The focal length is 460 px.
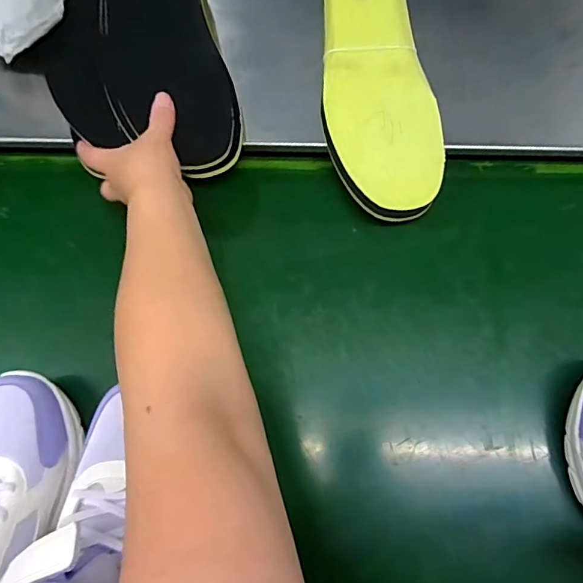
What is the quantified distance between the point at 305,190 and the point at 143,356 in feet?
0.930

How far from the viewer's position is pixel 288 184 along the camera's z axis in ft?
1.552

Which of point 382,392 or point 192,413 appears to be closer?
point 192,413

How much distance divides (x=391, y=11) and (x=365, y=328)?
1.048 ft

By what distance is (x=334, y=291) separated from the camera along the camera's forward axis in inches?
17.20

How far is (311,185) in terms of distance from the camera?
0.473 m

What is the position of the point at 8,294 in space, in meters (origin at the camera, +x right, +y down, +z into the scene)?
(-0.277, 0.004, 0.479)

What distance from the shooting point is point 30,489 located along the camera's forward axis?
1.130ft

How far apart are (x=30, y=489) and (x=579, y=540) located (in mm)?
428

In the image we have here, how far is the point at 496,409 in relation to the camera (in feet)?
1.271

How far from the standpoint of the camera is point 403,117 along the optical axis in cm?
43.9

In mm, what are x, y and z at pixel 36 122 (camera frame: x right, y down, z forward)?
(-286, -190, 559)

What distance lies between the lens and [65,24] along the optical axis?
481 millimetres

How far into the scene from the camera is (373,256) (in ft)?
1.456

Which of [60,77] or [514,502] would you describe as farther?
[60,77]

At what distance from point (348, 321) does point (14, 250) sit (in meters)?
0.346

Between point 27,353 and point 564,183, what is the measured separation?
0.547 metres

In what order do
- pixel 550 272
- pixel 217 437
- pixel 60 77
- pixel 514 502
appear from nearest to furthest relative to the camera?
pixel 217 437
pixel 514 502
pixel 550 272
pixel 60 77

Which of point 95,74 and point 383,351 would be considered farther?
point 95,74

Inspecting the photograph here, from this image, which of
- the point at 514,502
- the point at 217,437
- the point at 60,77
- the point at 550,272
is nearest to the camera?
the point at 217,437

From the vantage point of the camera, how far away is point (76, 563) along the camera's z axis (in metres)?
0.260

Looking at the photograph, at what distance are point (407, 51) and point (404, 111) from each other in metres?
0.067

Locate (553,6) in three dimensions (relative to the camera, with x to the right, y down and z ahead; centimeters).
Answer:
(29.1, -31.3, 49.8)
